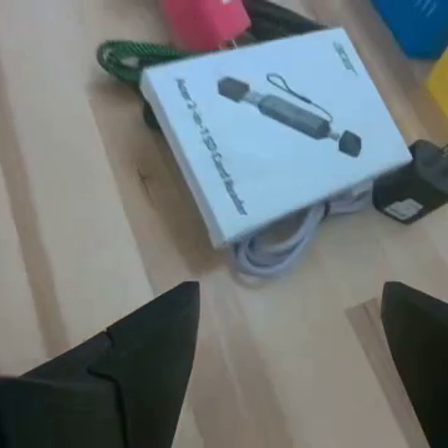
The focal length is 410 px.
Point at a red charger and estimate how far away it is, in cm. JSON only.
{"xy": [209, 23], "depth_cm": 21.5}
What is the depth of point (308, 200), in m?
0.188
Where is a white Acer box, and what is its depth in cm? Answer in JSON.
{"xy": [281, 132], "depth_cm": 19.2}
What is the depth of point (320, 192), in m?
0.191
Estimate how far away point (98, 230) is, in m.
0.178
